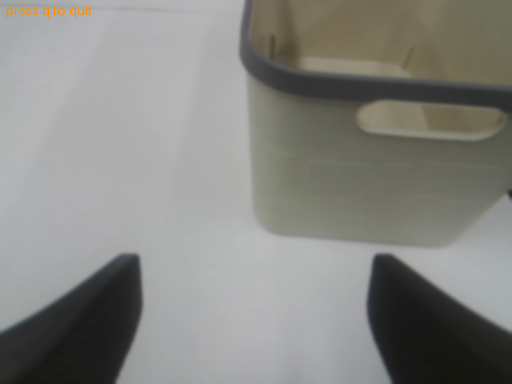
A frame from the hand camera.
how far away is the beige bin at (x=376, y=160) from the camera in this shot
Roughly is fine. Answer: 29 cm
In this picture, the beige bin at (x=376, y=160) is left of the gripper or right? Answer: right
